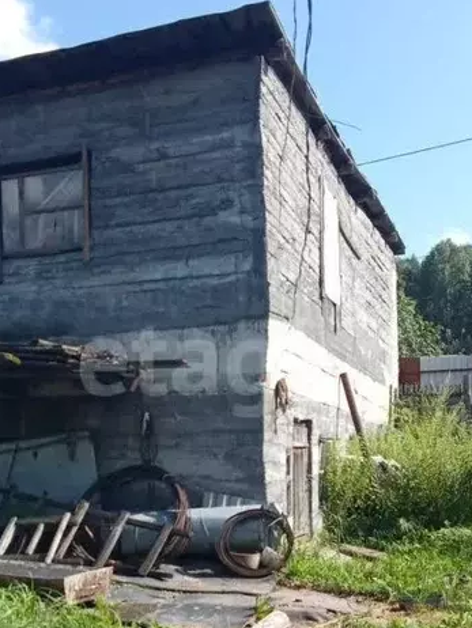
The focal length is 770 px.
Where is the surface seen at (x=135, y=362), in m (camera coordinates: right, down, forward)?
(-0.95, 0.45, 7.17)

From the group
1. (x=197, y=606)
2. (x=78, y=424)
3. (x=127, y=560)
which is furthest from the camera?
(x=78, y=424)

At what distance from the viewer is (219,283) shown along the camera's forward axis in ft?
25.0

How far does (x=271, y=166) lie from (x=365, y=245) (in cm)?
530

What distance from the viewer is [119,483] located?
7.49 metres

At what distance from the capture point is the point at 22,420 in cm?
809

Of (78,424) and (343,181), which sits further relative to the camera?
(343,181)

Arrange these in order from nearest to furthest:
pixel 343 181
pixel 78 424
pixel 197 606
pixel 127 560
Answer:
1. pixel 197 606
2. pixel 127 560
3. pixel 78 424
4. pixel 343 181

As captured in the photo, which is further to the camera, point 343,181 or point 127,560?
point 343,181

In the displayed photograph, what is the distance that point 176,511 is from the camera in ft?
22.4

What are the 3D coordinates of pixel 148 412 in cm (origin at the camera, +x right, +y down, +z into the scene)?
(-87, 99, 760)

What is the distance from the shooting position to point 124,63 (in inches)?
324

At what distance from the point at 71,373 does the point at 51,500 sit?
4.68 ft

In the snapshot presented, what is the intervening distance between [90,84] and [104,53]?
1.61ft

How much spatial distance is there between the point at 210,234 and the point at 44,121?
2.49 metres

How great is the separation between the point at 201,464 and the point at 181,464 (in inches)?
8.4

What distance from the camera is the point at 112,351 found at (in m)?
7.86

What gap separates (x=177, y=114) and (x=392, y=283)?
27.5 ft

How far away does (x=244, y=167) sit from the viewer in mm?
7771

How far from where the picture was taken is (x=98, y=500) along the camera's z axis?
743cm

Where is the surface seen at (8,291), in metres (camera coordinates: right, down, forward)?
(-2.54, -0.25, 8.50)

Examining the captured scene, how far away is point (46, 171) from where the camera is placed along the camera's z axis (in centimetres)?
862

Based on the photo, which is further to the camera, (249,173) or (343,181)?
(343,181)
